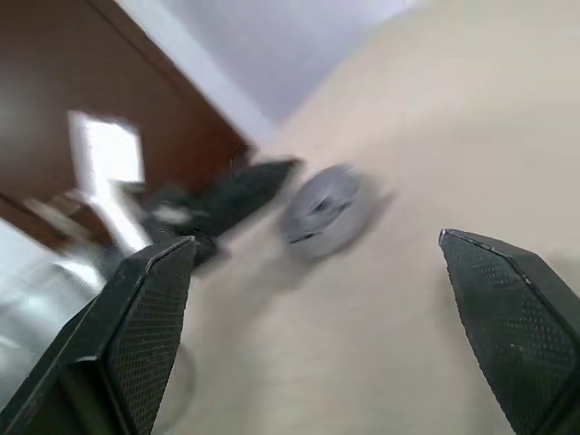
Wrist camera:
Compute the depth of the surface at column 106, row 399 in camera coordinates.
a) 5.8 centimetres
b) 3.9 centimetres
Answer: a) 5.8 centimetres
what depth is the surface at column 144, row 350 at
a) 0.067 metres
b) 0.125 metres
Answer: a) 0.067 metres
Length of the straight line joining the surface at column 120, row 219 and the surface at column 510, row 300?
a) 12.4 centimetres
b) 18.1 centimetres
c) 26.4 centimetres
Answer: b) 18.1 centimetres
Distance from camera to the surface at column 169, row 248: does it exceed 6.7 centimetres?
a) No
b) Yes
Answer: b) Yes
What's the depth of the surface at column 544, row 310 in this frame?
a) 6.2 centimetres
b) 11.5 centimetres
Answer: a) 6.2 centimetres
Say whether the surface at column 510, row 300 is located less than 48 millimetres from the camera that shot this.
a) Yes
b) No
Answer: b) No
